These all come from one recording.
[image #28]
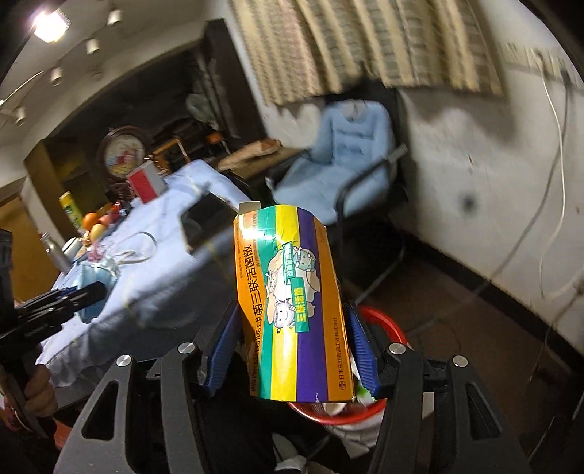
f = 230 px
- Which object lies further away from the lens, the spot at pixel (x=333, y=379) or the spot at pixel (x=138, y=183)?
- My answer is the spot at pixel (x=138, y=183).
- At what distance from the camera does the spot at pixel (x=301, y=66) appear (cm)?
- 77 centimeters.
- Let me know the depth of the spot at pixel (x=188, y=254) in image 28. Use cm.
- It's about 27 centimeters away.
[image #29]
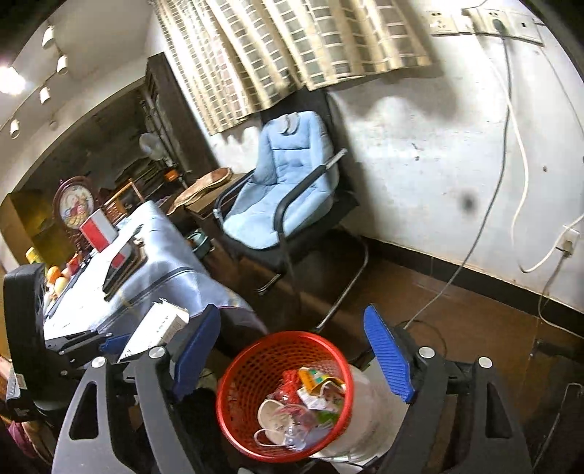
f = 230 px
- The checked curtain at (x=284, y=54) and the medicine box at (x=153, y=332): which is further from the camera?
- The checked curtain is the farther one.
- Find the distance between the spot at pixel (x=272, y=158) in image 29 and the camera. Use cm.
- 99 centimeters from the camera.
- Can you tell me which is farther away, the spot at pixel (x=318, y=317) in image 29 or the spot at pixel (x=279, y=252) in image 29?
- Looks like the spot at pixel (x=318, y=317) in image 29.
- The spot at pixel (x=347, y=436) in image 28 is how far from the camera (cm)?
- I'd say 45 centimeters.
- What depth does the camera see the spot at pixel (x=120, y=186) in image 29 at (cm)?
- Somewhere near 384 centimeters.
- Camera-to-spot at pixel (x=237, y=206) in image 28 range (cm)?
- Estimated at 33 centimeters.
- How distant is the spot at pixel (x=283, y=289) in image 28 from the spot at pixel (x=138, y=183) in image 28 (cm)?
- Around 86 centimeters.
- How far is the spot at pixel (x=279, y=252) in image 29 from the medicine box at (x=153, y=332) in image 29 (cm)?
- 57 centimeters or so.
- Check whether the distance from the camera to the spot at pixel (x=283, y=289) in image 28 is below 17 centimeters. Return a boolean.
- True
